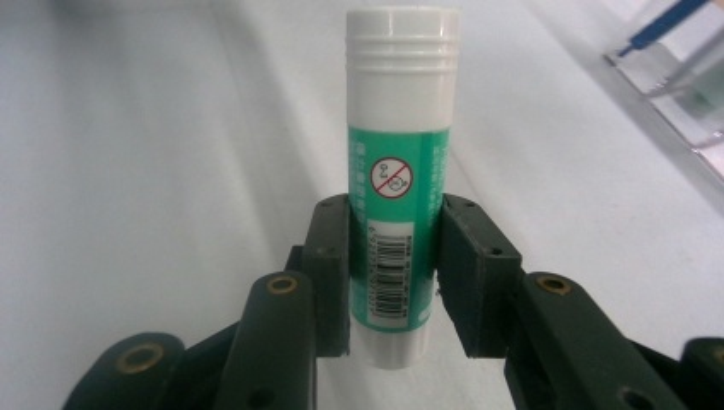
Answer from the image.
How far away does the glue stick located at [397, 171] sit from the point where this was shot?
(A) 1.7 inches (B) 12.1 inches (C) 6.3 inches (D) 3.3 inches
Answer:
D
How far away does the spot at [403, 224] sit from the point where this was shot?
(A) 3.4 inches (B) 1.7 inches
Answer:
A
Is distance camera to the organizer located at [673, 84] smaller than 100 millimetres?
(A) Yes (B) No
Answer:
B
